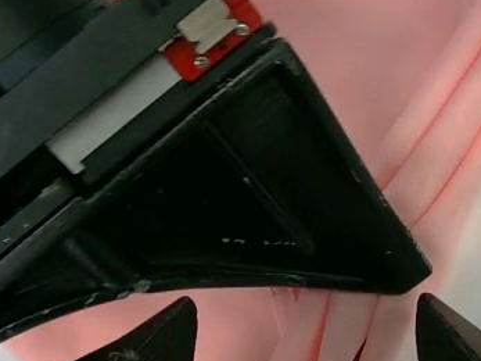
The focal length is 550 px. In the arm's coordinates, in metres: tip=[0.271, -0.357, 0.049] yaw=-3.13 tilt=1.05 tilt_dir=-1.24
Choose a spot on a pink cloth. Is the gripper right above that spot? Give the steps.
Pink cloth: at (430, 15)
Spot straight below the gripper: (352, 304)
Error right in the picture ≈ 0.029 m
Error up in the picture ≈ 0.092 m
Picture right, in the arm's axes = (cos(yaw), sin(yaw)) = (cos(-3.13), sin(-3.13)) = (-1.000, -0.012)
Picture up, in the arm's axes = (-sin(yaw), cos(yaw)) = (0.012, -1.000)
Move = error right × picture right + error up × picture up = 0.029 × (-1.000, -0.012) + 0.092 × (0.012, -1.000) = (-0.028, -0.092) m
New position = tip + move = (0.271, -0.357) + (-0.028, -0.092) = (0.243, -0.449) m
Distance to move = √((-0.028)² + (-0.092)²) = 0.096 m
Lined up (within 0.02 m)? 0.096 ≥ 0.02, so no
